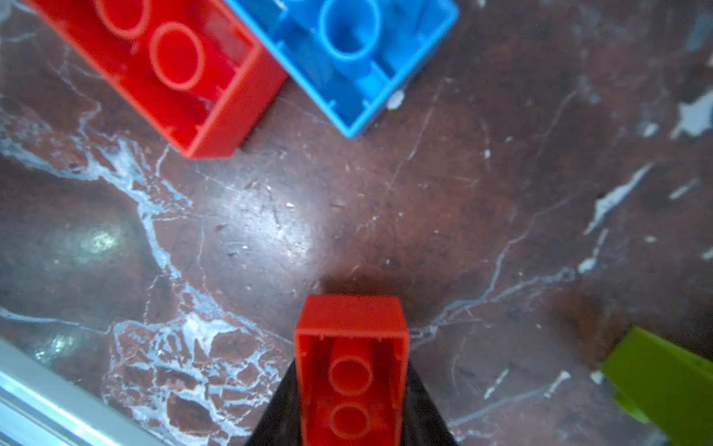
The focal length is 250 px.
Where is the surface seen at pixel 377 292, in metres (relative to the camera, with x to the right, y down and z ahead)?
(0.011, 0.023, 0.092)

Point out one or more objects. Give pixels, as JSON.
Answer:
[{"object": "red brick", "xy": [351, 348]}]

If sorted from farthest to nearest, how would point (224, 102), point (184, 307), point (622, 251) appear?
point (184, 307), point (622, 251), point (224, 102)

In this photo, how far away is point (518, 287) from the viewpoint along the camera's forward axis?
0.087m

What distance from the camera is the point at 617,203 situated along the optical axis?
0.077 m

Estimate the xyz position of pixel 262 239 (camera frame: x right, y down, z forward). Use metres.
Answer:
(-0.031, 0.005, 0.092)

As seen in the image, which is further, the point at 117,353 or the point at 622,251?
the point at 117,353

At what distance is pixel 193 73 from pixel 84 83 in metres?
0.052

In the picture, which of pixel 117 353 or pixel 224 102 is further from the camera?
pixel 117 353

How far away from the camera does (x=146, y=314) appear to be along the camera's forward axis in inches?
4.15

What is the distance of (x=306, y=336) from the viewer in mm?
76

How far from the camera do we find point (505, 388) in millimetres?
96

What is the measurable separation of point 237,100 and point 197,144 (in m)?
0.014

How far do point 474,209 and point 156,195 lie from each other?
0.369ft

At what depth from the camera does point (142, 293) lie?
0.339 feet

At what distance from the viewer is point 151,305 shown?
104mm

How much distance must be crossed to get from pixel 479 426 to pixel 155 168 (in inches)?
6.12

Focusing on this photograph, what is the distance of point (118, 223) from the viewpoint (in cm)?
9.7
